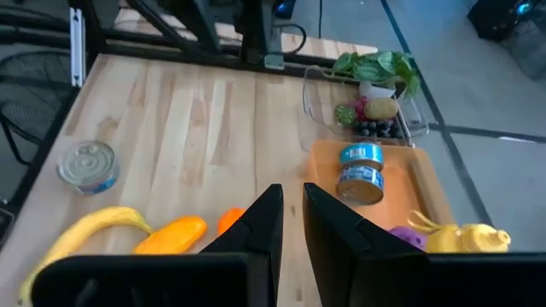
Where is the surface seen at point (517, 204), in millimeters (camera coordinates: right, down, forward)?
(1565, 337, 1747)

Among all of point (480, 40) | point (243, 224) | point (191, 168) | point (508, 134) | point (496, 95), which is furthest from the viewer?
point (480, 40)

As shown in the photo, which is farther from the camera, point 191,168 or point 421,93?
point 421,93

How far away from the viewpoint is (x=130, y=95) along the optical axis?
23.59 inches

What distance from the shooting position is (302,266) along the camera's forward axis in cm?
46.9

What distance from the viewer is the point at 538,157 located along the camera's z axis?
2.035 metres

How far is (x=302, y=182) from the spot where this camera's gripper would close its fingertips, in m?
0.457

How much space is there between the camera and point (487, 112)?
7.309 feet

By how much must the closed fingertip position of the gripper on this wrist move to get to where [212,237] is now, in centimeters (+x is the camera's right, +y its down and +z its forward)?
(-10.9, 12.6, 35.7)

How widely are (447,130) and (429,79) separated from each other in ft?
1.837

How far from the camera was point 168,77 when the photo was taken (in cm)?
65.0

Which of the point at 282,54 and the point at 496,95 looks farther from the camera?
the point at 496,95

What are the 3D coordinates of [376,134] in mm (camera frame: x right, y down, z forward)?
(229, -37, 602)

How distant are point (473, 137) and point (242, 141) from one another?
210.9 cm

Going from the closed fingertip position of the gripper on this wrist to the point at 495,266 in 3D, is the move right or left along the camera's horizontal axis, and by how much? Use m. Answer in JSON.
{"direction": "right", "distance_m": 0.018}

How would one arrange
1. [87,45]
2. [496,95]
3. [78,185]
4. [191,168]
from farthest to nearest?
[496,95] > [87,45] > [191,168] > [78,185]

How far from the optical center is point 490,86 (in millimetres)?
2453

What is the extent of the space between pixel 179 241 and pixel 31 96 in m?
1.097

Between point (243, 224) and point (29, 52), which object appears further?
point (29, 52)

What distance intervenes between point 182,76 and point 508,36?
142.71 inches

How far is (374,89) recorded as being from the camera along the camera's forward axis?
660 millimetres

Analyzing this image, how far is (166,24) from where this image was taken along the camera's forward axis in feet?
1.975

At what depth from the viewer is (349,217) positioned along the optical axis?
75 millimetres

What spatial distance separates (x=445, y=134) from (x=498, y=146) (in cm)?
42.8

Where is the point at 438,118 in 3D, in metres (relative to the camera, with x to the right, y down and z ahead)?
(1.260, -0.243, 2.073)

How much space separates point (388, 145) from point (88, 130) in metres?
0.612

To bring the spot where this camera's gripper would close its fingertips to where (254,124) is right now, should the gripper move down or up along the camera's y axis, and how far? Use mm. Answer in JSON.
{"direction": "up", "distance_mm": 79}
